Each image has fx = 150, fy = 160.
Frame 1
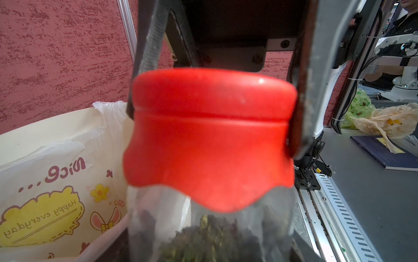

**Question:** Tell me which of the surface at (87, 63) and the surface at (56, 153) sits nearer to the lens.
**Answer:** surface at (56, 153)

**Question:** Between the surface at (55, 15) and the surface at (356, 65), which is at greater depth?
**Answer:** surface at (356, 65)

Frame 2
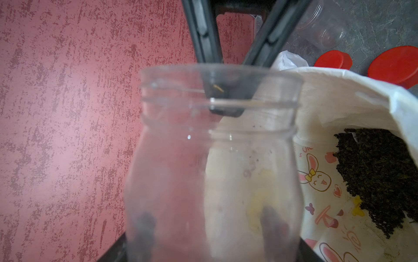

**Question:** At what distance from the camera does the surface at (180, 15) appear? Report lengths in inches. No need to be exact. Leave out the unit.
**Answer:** 21

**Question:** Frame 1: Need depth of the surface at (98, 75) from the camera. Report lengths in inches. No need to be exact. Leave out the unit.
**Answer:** 23

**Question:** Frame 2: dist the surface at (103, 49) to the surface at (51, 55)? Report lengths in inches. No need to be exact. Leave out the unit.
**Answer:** 4

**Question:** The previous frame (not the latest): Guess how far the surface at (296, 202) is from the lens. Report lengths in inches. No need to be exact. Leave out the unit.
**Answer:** 17

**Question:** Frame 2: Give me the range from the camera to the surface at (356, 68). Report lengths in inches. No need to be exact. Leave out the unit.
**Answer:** 13

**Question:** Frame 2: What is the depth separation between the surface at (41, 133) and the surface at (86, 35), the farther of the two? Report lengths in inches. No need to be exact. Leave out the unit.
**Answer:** 2

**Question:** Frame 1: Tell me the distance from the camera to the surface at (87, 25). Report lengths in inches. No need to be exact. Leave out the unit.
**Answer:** 21

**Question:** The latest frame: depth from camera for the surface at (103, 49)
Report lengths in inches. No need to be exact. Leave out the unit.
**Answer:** 16

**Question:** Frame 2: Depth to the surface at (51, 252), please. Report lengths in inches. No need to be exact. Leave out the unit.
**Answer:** 13

